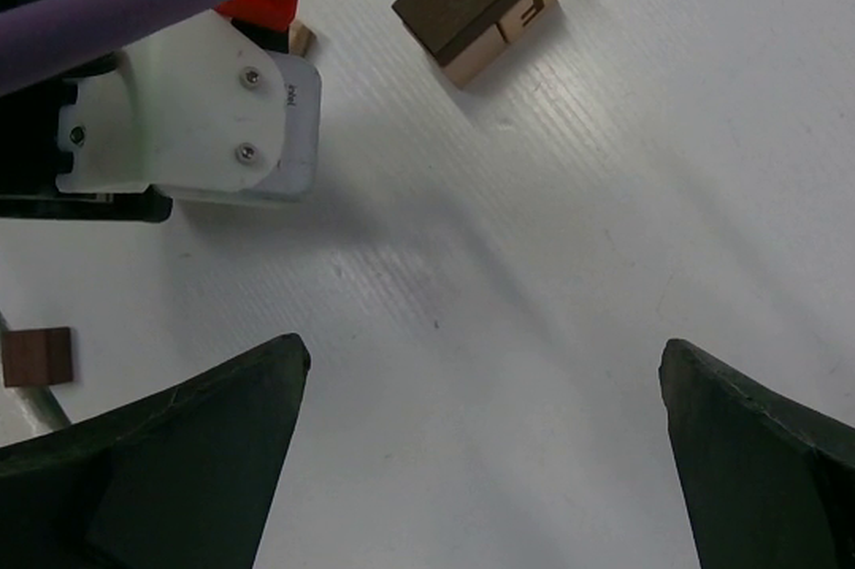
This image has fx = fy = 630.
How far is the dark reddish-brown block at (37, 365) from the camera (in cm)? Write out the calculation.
Physical size: about 2.9 cm
Endpoints: (35, 330), (39, 386)
Size in pixels = sqrt((39 - 35)^2 + (386 - 330)^2) = 56 px
Distance from the camera = focal length * physical size / size in pixels = 630 * 2.9 / 56 = 32.6 cm
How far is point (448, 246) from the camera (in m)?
0.296
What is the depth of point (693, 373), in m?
0.124
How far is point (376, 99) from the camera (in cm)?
30.2
